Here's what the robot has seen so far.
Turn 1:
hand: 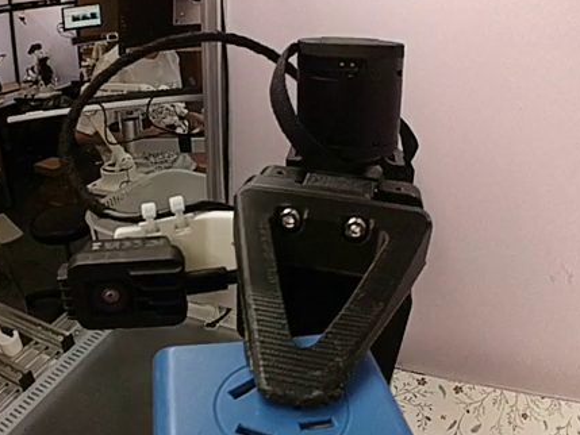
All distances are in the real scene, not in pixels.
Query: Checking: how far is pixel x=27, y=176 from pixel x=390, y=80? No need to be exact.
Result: About 3653 millimetres
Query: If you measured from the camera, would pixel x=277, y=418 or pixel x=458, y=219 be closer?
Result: Pixel x=277, y=418
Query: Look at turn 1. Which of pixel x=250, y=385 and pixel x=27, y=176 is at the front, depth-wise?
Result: Pixel x=250, y=385
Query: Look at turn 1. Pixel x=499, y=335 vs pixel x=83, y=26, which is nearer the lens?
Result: Pixel x=499, y=335
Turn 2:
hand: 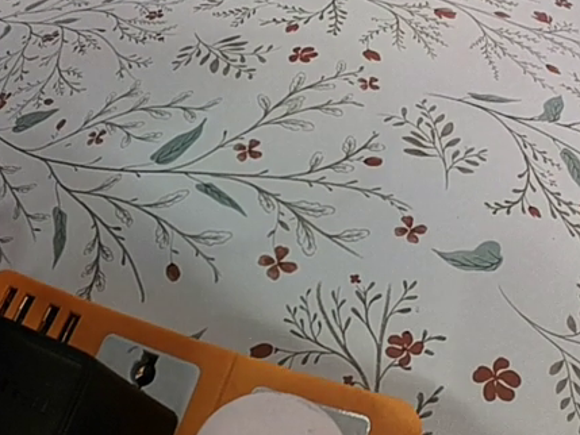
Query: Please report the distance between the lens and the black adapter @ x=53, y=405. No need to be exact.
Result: About 79 millimetres
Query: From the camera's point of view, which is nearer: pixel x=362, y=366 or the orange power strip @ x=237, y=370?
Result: The orange power strip @ x=237, y=370
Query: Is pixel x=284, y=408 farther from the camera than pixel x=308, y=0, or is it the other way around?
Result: Pixel x=308, y=0
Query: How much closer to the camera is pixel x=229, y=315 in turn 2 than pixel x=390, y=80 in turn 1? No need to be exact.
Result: 49 millimetres
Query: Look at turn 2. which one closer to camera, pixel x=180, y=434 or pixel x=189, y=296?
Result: Pixel x=180, y=434
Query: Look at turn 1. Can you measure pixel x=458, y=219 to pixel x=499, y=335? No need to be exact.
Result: About 226 millimetres
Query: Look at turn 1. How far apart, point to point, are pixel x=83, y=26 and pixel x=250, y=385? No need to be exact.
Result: About 4305 millimetres
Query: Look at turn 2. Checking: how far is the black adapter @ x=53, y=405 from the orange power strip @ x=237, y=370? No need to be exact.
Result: About 55 millimetres
